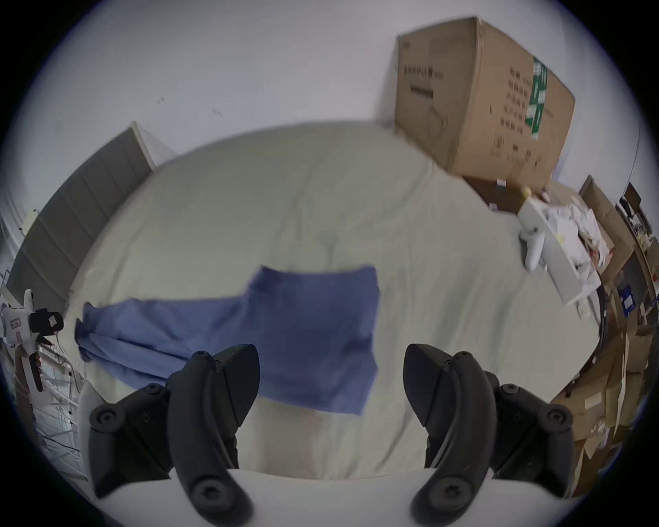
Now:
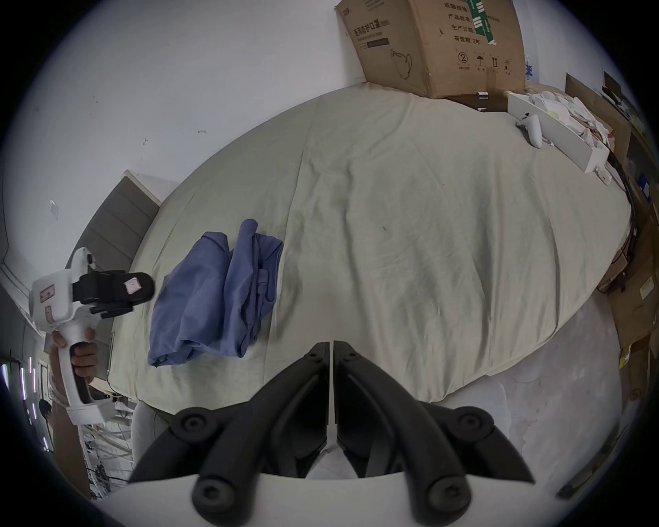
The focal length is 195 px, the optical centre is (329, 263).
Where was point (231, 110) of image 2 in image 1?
[252, 102]
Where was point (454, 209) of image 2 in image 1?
[413, 338]
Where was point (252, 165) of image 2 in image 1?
[245, 182]
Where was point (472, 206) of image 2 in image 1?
[431, 338]
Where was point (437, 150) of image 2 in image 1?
[427, 254]
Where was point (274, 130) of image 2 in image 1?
[283, 145]
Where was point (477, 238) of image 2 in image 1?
hidden
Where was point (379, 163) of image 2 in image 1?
[364, 252]
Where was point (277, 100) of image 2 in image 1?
[300, 109]
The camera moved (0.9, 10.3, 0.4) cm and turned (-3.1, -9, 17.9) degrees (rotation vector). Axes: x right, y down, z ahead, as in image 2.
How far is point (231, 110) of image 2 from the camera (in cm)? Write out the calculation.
Same point in image 1: (252, 102)
Lens distortion: too large to triangulate
Depth by eye ≈ 72.2 cm
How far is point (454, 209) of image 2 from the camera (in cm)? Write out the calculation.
Same point in image 1: (413, 338)
Lens distortion: too large to triangulate
Depth by eye ≈ 19.5 cm
